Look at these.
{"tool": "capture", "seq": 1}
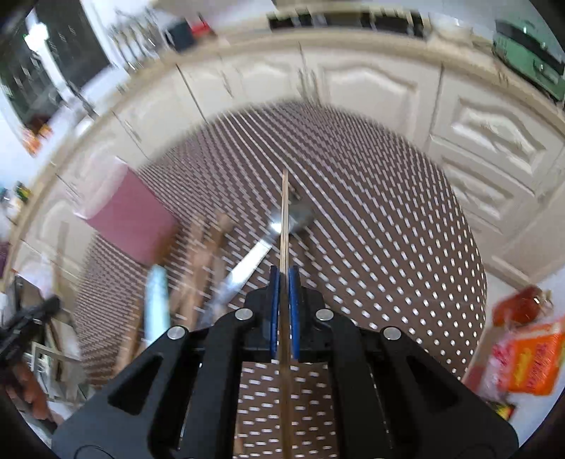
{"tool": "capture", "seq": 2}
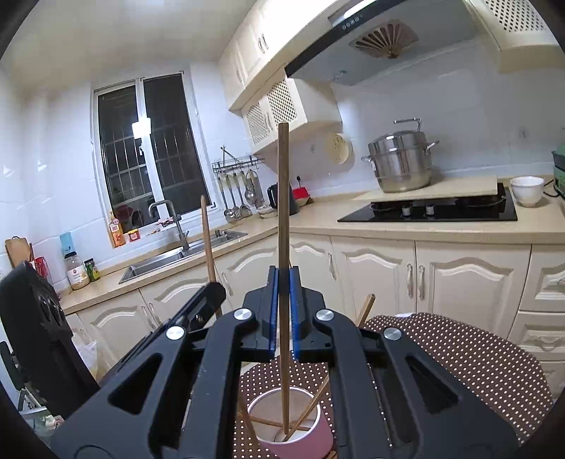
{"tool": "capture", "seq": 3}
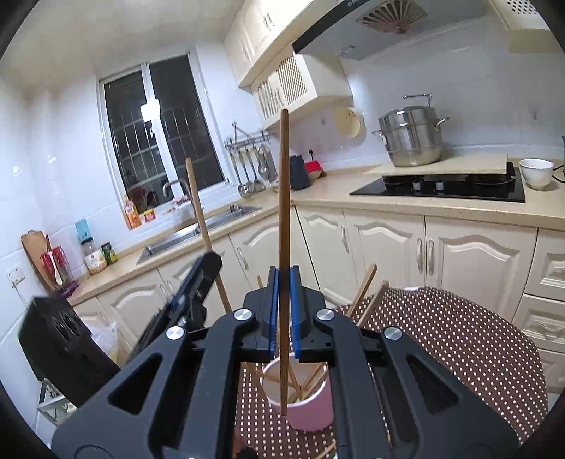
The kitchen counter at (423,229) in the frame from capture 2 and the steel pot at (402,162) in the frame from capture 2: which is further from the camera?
steel pot
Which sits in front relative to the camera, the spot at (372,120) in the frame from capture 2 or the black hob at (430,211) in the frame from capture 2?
black hob at (430,211) in the frame from capture 2
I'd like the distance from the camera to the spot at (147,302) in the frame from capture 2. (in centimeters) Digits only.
87.0
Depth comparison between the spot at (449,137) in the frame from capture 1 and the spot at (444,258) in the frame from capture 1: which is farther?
spot at (449,137) in the frame from capture 1
